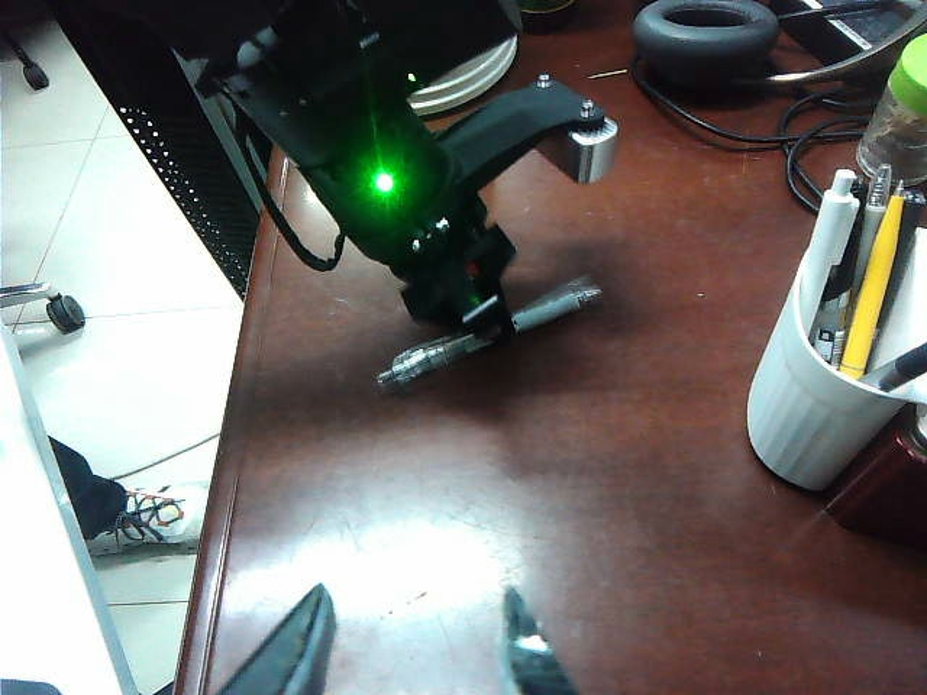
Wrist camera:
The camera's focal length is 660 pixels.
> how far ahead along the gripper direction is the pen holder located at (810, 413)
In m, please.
Something like 0.165 meters.
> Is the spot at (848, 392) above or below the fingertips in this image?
In the image, the spot at (848, 392) is above the fingertips.
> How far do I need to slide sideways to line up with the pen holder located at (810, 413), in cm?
14.9 centimeters to the right, more or less.
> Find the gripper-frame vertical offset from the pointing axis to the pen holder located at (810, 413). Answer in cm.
The gripper should go 8.9 centimeters down.
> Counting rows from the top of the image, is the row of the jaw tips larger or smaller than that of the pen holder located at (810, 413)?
The row number is larger for the jaw tips.
